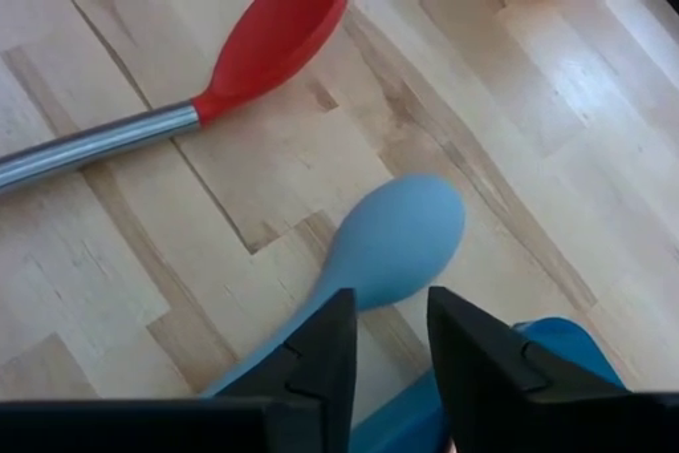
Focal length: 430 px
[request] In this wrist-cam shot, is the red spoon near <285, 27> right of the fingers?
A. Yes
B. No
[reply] B.
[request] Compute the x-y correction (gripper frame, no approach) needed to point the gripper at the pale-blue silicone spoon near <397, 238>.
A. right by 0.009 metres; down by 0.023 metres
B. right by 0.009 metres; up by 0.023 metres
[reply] A.
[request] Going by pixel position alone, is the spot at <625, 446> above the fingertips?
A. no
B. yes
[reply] A.
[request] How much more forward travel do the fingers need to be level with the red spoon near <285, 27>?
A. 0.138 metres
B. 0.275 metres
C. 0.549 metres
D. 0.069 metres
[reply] A.
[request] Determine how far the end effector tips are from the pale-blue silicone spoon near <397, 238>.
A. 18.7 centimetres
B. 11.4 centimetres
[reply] B.
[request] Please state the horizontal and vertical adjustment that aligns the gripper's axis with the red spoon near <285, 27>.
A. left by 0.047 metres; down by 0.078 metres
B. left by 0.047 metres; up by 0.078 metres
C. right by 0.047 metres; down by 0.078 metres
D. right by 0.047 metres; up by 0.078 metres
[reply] B.
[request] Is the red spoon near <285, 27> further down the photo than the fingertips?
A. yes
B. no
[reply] B.
